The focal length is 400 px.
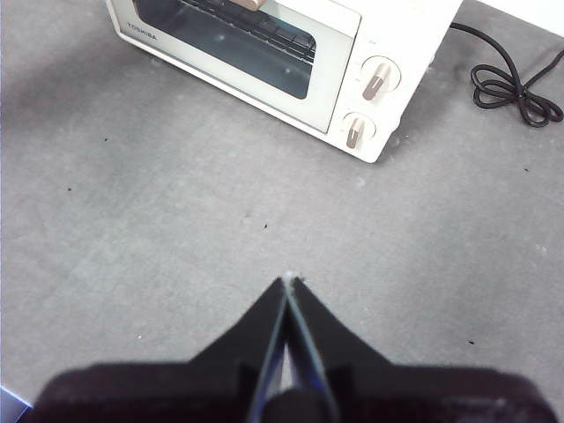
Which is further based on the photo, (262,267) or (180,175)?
(180,175)

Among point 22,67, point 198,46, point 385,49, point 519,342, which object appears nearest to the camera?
point 385,49

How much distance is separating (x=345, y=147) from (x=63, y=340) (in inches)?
13.68

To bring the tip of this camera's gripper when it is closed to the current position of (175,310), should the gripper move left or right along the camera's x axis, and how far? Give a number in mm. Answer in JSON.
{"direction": "left", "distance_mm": 113}

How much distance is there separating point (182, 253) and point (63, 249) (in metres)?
0.120

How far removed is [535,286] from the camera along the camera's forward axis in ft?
1.467

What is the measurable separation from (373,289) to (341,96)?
205 millimetres

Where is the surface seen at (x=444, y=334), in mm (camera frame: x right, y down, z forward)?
(161, 129, 415)

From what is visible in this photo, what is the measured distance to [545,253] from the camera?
467 millimetres

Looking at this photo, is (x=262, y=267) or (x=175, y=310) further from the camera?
(x=262, y=267)

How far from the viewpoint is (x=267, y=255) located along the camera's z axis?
0.431 m

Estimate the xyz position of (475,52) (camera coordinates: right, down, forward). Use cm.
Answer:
(27.9, -23.6, 59.8)

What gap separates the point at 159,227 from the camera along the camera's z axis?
43.0 centimetres

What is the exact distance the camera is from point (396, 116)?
1.262 feet

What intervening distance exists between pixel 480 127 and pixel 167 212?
420mm

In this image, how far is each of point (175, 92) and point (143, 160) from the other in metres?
0.106

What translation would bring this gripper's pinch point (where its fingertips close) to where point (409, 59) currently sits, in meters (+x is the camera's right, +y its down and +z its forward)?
(0.098, -0.149, 0.192)

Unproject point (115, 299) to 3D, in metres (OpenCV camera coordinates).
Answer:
(-0.172, 0.088, 0.395)

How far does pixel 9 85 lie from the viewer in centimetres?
48.5

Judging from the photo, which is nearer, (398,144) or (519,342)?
(519,342)

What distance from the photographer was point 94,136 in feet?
1.537

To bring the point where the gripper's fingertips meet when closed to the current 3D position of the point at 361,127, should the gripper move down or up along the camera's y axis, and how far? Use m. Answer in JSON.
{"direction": "up", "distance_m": 0.111}

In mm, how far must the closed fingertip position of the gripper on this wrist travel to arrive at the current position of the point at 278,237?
308

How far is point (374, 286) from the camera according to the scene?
42.8 centimetres

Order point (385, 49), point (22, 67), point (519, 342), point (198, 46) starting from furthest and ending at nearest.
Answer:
1. point (22, 67)
2. point (198, 46)
3. point (519, 342)
4. point (385, 49)

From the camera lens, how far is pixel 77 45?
1.716ft

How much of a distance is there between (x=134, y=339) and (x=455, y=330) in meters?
0.323
